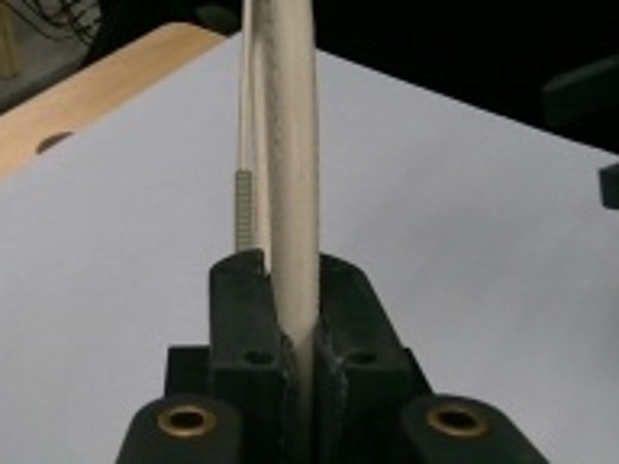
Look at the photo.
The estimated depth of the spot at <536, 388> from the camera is 42.2 centimeters.
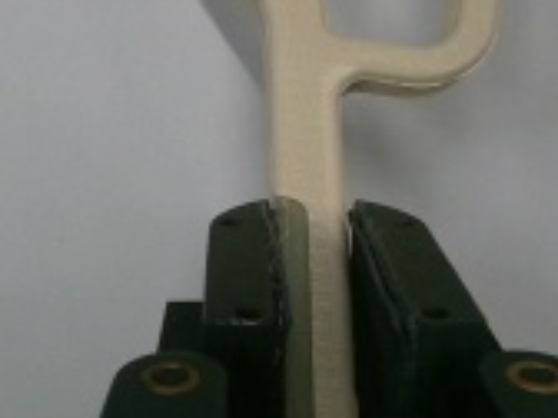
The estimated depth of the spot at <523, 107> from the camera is 13.3 centimeters.
